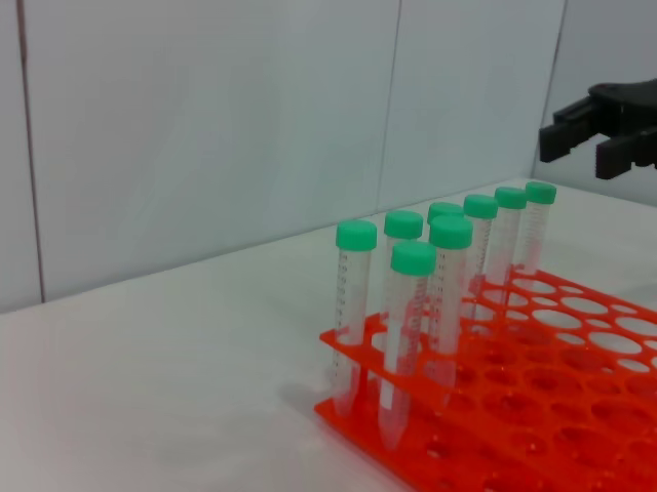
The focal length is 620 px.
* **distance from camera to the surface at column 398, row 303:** 0.296 m.
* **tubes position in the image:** column 416, row 309
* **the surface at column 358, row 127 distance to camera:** 0.681 m.
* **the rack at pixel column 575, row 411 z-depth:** 0.295 m.
